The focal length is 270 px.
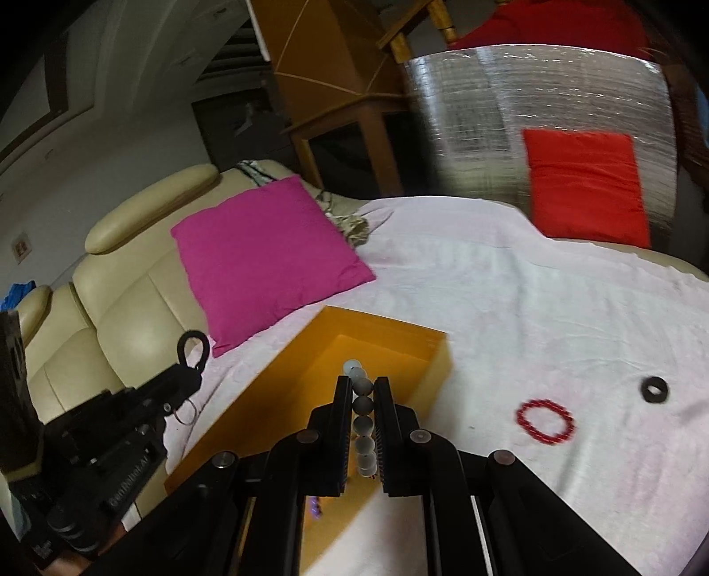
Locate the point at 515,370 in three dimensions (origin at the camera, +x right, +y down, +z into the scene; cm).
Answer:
(19.3, 7.1, 29.2)

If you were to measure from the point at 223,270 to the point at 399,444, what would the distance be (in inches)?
21.98

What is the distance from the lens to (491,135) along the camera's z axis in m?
0.732

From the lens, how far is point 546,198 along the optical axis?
0.597 metres

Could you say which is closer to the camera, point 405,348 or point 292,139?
point 405,348

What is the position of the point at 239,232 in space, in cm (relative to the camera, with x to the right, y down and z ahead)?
(-26.9, -18.1, 55.8)

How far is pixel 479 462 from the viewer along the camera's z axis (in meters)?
0.068

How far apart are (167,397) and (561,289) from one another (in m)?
0.531

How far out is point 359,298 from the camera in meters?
0.548

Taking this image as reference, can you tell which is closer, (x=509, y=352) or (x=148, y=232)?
(x=509, y=352)

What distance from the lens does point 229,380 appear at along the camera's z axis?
45.4cm

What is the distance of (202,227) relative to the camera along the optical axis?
554 mm

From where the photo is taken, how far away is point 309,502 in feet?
0.767

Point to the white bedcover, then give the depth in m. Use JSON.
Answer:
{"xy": [510, 310], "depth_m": 0.379}

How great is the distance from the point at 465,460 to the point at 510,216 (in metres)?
0.643

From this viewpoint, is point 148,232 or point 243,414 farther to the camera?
point 148,232

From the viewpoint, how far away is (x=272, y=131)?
3.585m

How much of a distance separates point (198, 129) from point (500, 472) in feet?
15.971
